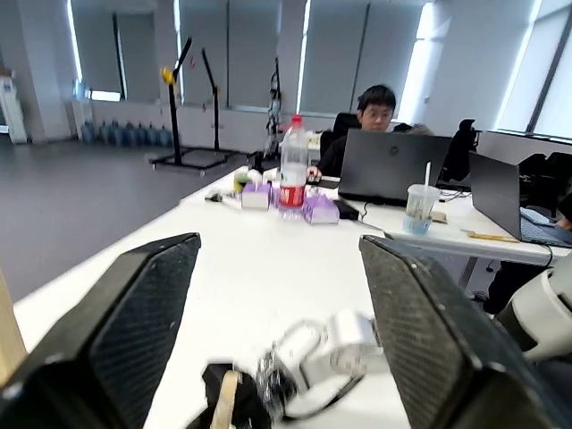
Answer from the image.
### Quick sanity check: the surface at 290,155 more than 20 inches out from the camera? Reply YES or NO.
YES.

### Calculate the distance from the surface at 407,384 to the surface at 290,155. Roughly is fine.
31 inches.

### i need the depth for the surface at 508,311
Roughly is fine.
10 inches.

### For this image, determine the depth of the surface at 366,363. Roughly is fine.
11 inches.

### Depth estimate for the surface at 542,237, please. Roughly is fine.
34 inches.

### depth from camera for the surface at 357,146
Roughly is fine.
40 inches.

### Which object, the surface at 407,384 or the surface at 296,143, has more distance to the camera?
The surface at 296,143.

